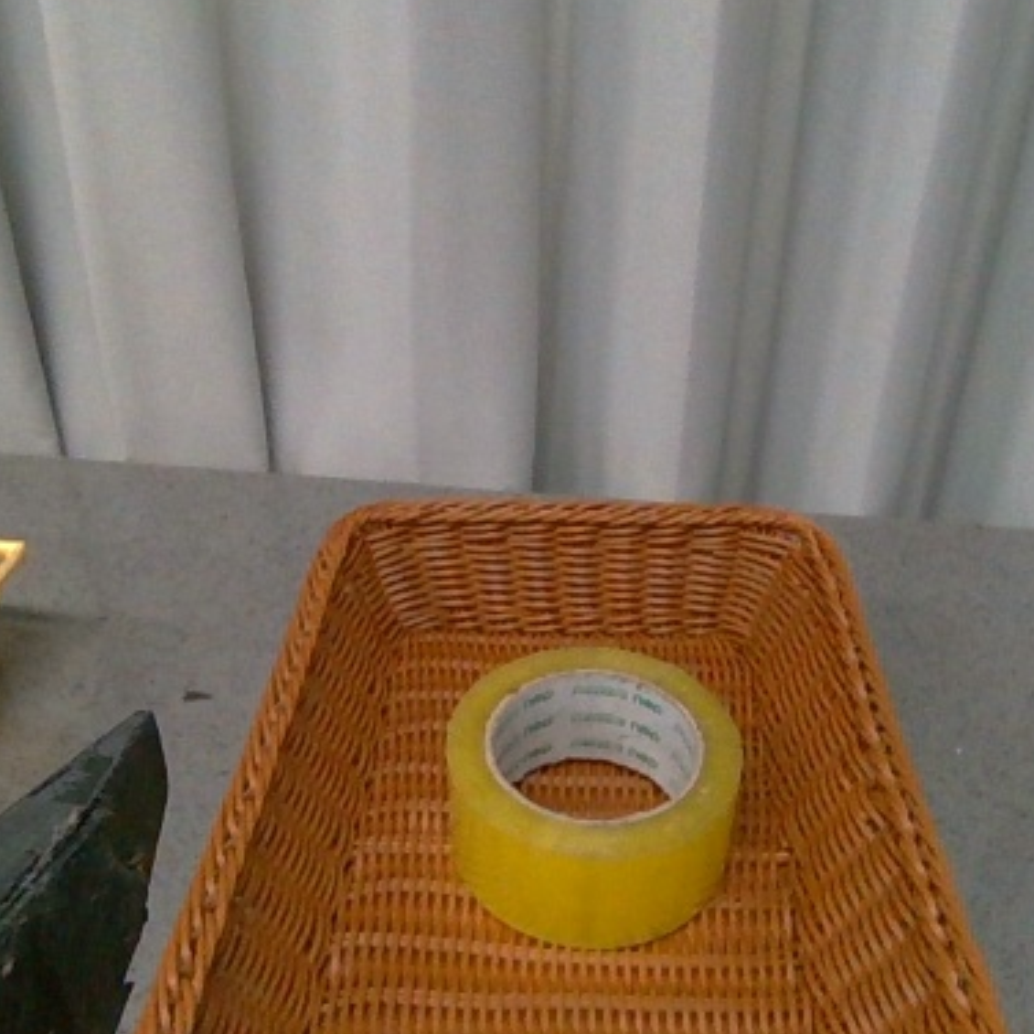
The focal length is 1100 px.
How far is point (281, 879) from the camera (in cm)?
38.1
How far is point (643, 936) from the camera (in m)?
0.39
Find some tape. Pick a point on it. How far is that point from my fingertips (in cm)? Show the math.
Where the fingertips would meet: pixel (594, 741), depth ≈ 10.0 cm
Tape: pixel (577, 881), depth ≈ 37.5 cm
Ahead = object depth − fingertip depth = 37.5 − 10.0 = 27.5 cm
Right of the fingertips ≈ 1.6 cm
Down from the fingertips ≈ 11.0 cm
Distance = √(ahead² + right² + down²) = √(27.5² + 1.6² + 11.0²) = 29.7 cm
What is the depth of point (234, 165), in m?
0.63
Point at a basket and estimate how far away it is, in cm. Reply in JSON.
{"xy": [338, 991], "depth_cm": 37.8}
